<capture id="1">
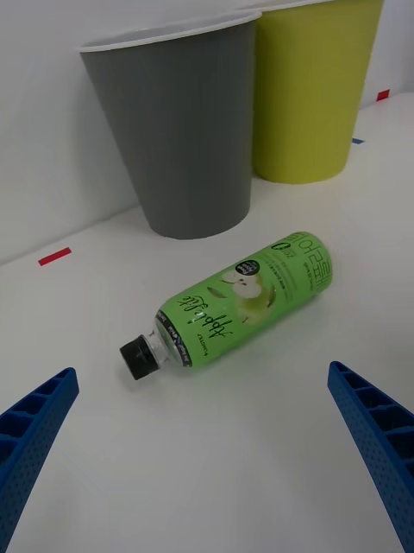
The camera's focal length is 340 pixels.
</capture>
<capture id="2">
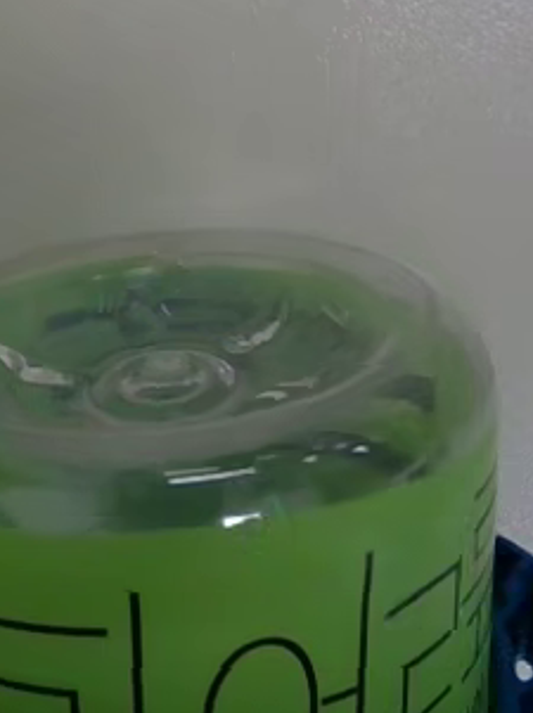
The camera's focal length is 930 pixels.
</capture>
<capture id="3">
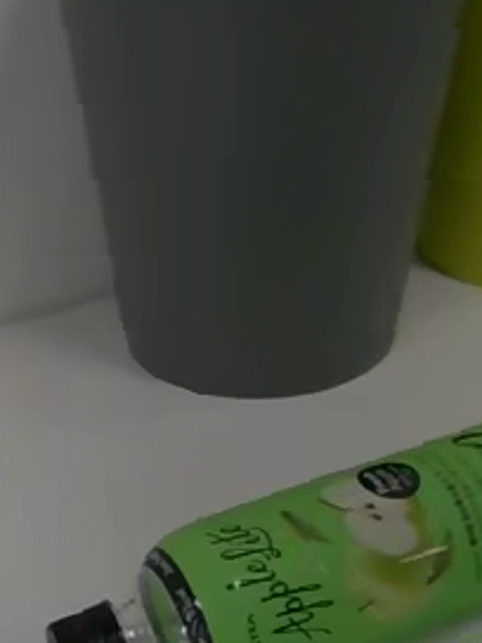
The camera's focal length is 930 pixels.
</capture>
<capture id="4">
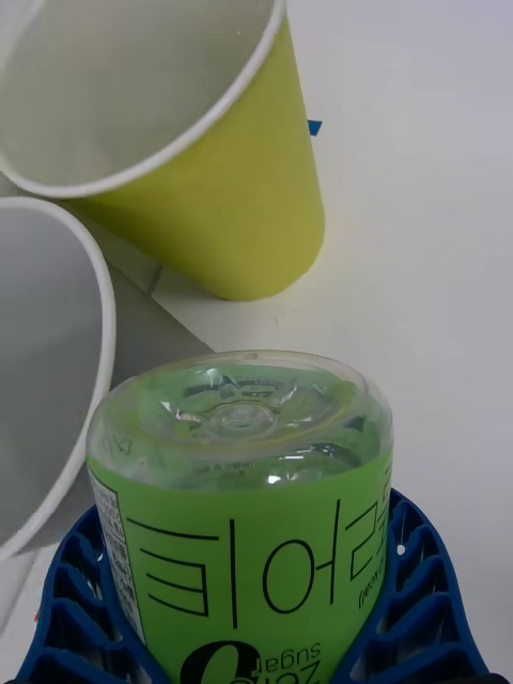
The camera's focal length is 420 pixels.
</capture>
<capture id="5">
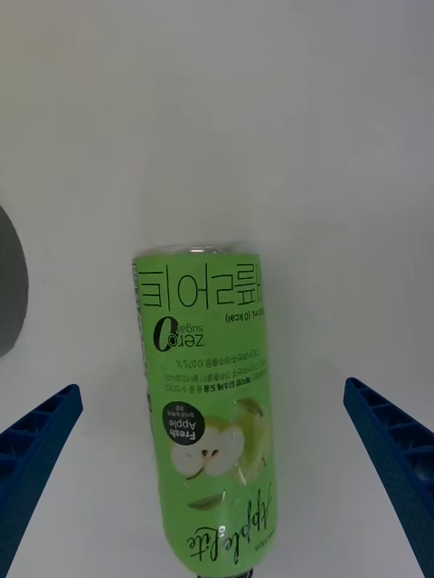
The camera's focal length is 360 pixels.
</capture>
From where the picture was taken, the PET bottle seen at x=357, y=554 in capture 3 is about 12.0in away.
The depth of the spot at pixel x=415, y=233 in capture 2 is 4.8in.
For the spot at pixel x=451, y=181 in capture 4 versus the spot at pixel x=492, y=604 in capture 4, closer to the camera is the spot at pixel x=492, y=604 in capture 4.
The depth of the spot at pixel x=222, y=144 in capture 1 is 15.1in.
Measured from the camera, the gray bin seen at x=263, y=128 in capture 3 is 16.5in away.
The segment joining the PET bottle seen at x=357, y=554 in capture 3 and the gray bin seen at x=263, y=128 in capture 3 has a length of 7.7in.
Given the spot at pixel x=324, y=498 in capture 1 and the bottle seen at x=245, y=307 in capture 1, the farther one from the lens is the bottle seen at x=245, y=307 in capture 1.
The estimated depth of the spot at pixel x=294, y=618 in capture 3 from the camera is 11.4in.
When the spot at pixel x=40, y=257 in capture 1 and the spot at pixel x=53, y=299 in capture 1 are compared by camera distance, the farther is the spot at pixel x=40, y=257 in capture 1.
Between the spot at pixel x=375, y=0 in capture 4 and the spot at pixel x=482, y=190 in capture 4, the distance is 10.9in.
